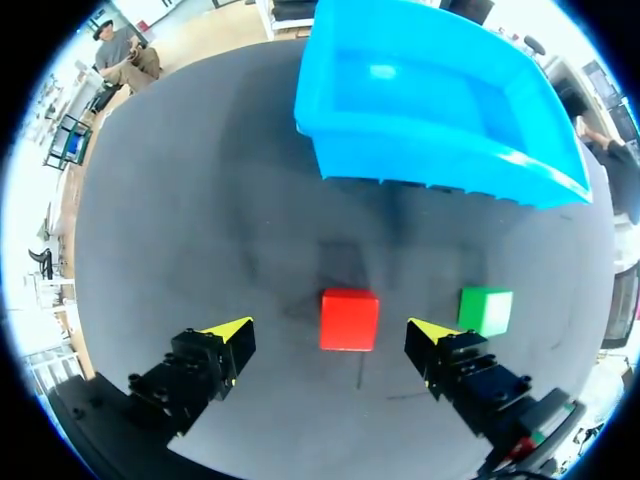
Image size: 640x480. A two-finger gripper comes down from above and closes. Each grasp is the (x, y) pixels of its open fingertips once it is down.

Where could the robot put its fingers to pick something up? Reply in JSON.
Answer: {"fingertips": [[305, 312], [387, 314]]}

